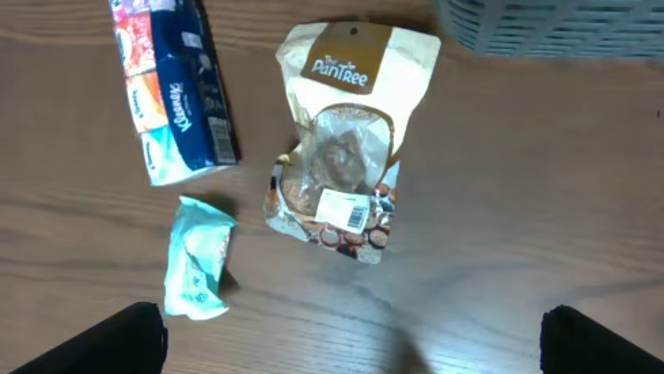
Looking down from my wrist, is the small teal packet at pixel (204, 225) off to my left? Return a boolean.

true

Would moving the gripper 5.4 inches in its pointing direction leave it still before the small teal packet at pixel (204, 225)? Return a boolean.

true

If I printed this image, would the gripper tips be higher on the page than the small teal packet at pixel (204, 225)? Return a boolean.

false

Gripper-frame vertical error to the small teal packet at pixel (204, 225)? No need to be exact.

down: 6 inches

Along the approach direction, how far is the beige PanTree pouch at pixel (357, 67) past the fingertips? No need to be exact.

approx. 13 inches

